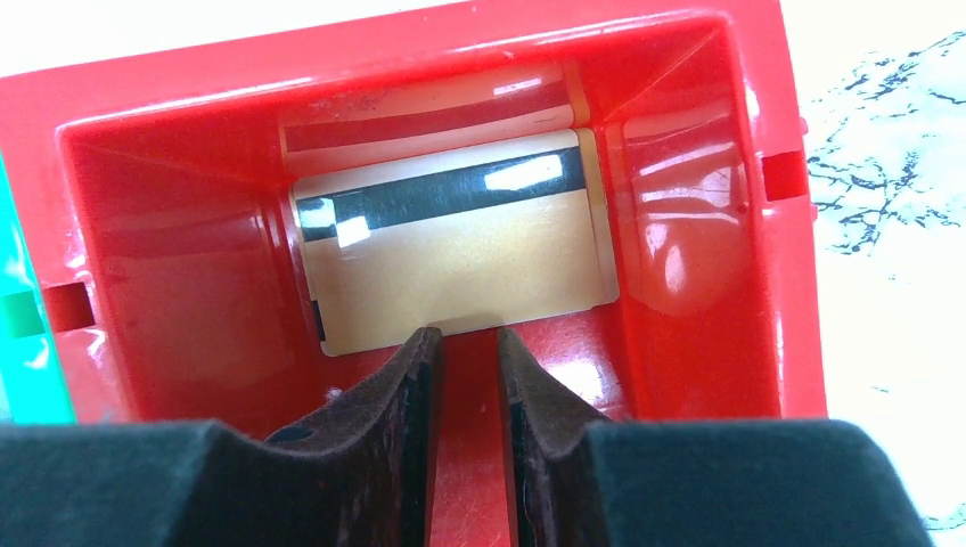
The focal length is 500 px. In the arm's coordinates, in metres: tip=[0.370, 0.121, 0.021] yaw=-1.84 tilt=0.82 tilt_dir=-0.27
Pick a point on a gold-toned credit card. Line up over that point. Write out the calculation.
Gold-toned credit card: pixel (457, 244)
Spot straight below the gripper: (469, 336)
Gap right in the picture ≈ -0.003 m
Gap up in the picture ≈ 0.028 m
Picture right, in the arm's axes = (cos(yaw), sin(yaw)) = (cos(-1.84), sin(-1.84)) = (-0.266, -0.964)
Picture up, in the arm's axes = (-sin(yaw), cos(yaw)) = (0.964, -0.266)
Move = gap right × picture right + gap up × picture up = -0.003 × (-0.266, -0.964) + 0.028 × (0.964, -0.266) = (0.028, -0.005) m
Goal = tip + move = (0.370, 0.121) + (0.028, -0.005) = (0.398, 0.116) m
Length of the move = √(0.028² + (-0.005)²) = 0.028 m
Lined up before the move (within 0.02 m)? 0.028 ≥ 0.02, so no
